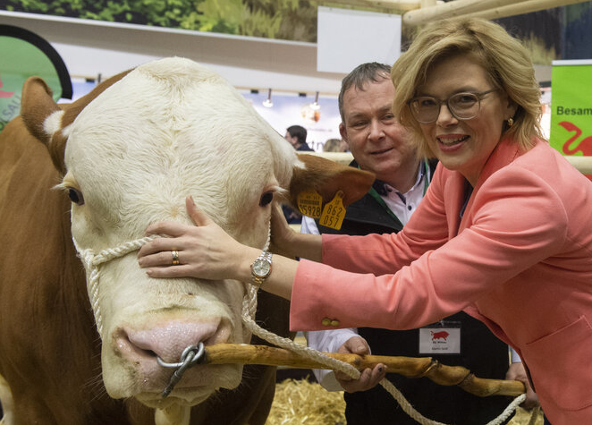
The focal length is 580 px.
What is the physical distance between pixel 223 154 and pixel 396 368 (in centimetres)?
87

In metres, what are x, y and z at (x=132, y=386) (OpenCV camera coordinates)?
(-0.39, 0.41, 1.36)

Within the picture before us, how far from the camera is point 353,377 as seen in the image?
172 cm

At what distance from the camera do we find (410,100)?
178cm

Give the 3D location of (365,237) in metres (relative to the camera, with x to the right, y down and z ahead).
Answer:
(0.28, 0.10, 2.29)

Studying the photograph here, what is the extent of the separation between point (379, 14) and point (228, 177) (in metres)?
2.88

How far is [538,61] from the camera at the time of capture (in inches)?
310

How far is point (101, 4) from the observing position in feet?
19.5

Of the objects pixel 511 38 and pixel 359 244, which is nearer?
pixel 511 38

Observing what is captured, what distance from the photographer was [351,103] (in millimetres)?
2717

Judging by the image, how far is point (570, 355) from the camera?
5.21ft

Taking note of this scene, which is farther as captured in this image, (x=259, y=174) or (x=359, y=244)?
(x=359, y=244)

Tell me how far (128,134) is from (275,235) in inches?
29.4

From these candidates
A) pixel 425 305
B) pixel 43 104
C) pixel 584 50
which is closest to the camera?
pixel 425 305

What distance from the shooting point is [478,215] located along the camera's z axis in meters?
1.52

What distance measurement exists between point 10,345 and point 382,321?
4.81 ft

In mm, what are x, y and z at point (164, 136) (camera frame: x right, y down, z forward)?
(-373, -215, 1628)

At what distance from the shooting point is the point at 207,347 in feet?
4.33

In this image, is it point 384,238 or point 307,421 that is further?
point 307,421

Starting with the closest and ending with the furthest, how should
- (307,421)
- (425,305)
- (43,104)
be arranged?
1. (425,305)
2. (43,104)
3. (307,421)

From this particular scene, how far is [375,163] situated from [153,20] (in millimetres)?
4279

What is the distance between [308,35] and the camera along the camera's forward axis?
686 centimetres

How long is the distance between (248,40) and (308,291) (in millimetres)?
5431
